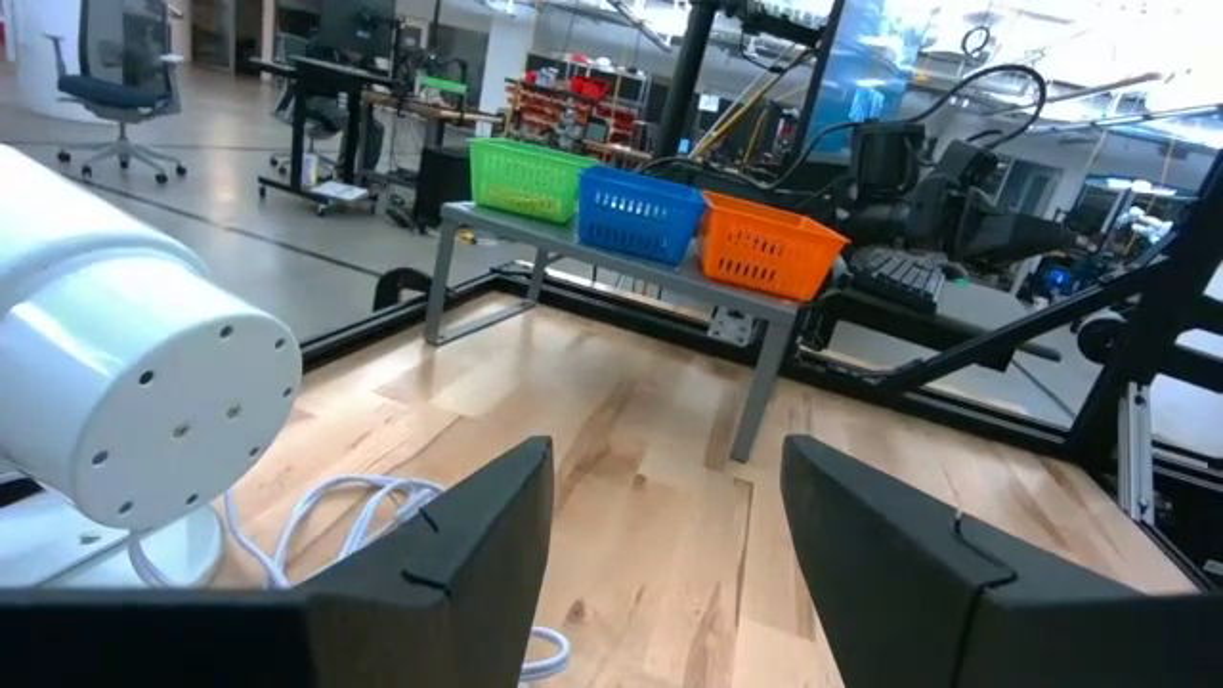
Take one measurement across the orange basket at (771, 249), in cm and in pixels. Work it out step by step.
Actual size ≈ 10.7 cm
Edge pixels: (702, 233), (832, 265)
Size in the image = √((832 - 702)² + (265 - 233)²) = 134 px
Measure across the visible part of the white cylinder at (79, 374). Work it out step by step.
Actual size ≈ 9.4 cm
Edge pixels: (17, 464), (172, 242)
Size in the image = √((172 - 17)² + (464 - 242)²) = 271 px
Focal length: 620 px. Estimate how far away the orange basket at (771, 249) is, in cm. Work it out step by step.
Distance = focal length × actual size / size in the image = 620 × 10.7 / 134 = 49.5 cm
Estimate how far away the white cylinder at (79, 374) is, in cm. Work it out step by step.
Distance = focal length × actual size / size in the image = 620 × 9.4 / 271 = 21.5 cm
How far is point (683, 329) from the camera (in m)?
0.771
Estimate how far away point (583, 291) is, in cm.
82.3
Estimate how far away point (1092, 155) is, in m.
3.164
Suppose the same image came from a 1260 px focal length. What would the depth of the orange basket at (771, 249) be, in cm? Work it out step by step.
Distance = focal length × actual size / size in the image = 1260 × 10.7 / 134 = 100.6 cm
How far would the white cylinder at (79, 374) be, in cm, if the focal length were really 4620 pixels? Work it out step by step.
Distance = focal length × actual size / size in the image = 4620 × 9.4 / 271 = 160.3 cm
